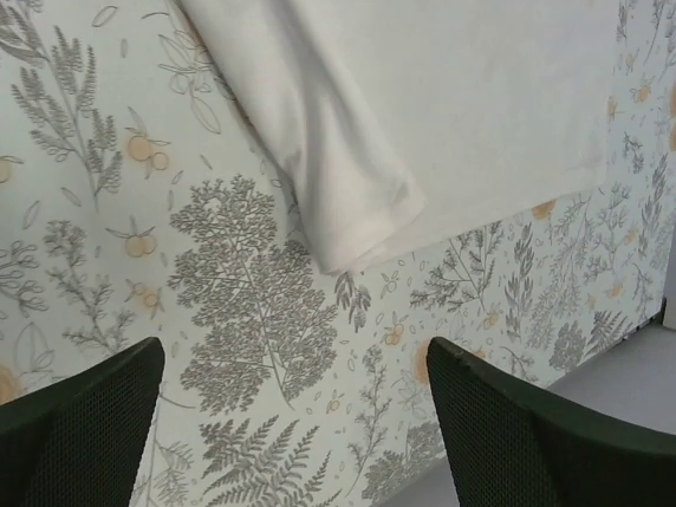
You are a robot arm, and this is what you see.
1. Should the jaws be shifted right to match up with the white cloth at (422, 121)?
A: No
B: Yes
B: Yes
2. Tell me the along-axis distance from the gripper's tips to the white cloth.
A: 121 millimetres
B: 191 millimetres
B: 191 millimetres
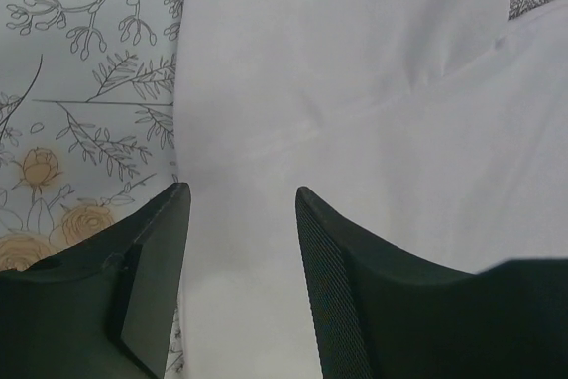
3. Should the jaws be shifted right to match up with the white cloth at (342, 70)?
A: Yes
B: No
A: Yes
4. Tell me the along-axis distance from the gripper's tips to the white cloth at (342, 70).
A: 84 millimetres
B: 171 millimetres
A: 84 millimetres
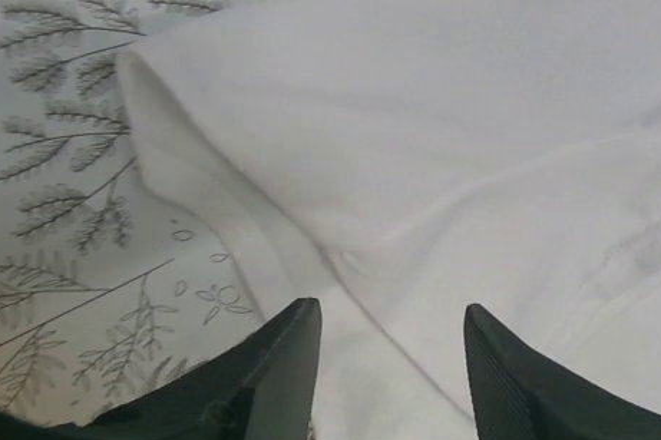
5. Should the jaws be shifted right to match up with the white cloth at (438, 134)?
A: No
B: Yes
B: Yes
6. Tell me the along-axis distance from the gripper's tips to the white cloth at (438, 134).
A: 94 millimetres
B: 50 millimetres
A: 94 millimetres
